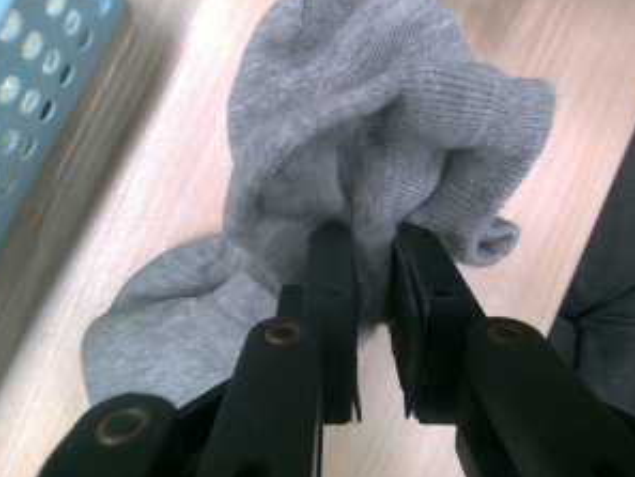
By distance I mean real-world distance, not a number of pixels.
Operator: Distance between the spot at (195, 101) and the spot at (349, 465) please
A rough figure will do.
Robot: 18 cm
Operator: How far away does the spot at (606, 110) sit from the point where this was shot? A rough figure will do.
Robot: 23 cm
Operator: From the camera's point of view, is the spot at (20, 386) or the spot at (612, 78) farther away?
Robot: the spot at (612, 78)
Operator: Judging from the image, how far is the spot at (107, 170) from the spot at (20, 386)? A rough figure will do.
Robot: 10 cm
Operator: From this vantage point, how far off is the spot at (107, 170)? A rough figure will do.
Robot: 19 cm
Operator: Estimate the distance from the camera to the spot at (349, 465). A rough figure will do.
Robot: 22 cm
